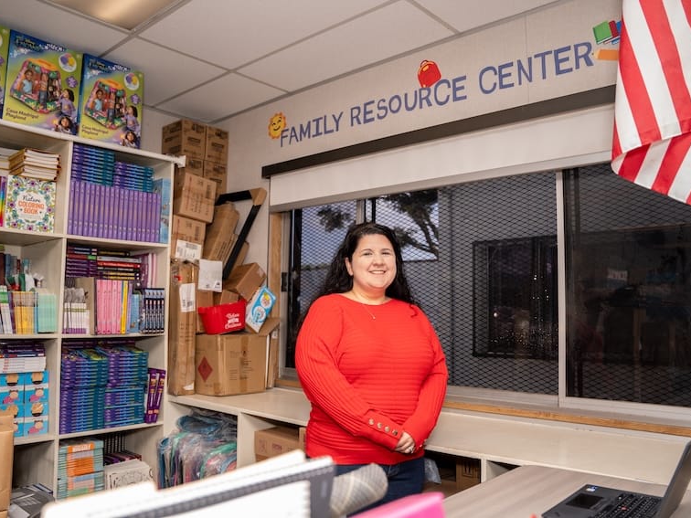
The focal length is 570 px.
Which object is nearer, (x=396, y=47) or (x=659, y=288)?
(x=659, y=288)

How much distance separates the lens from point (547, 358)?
2.61 metres

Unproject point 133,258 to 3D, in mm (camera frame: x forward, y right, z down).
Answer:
(3397, -1262, -6)

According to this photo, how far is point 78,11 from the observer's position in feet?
8.89

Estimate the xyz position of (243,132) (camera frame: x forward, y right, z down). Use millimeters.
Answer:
(3963, -710, -885)

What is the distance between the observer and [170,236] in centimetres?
334

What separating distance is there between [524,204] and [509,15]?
87 cm

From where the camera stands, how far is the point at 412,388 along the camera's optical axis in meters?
2.01

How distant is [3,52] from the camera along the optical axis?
9.44ft

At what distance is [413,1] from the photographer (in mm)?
2532

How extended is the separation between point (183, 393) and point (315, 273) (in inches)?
42.3

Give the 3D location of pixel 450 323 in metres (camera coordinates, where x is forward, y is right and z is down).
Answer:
(2.94, 0.54, 0.34)

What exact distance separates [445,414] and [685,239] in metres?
1.30

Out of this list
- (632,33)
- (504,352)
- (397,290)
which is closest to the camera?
(632,33)

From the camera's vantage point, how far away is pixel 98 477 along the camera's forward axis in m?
3.05

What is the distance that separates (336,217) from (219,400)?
4.18ft

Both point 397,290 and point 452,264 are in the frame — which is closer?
point 397,290

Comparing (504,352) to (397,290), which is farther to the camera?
(504,352)

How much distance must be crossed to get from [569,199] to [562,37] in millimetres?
713

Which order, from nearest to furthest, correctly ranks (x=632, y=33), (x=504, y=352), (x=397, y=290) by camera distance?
(x=632, y=33) < (x=397, y=290) < (x=504, y=352)

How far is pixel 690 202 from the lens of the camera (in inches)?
71.1

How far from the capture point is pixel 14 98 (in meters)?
2.91

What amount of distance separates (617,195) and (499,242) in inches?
22.4
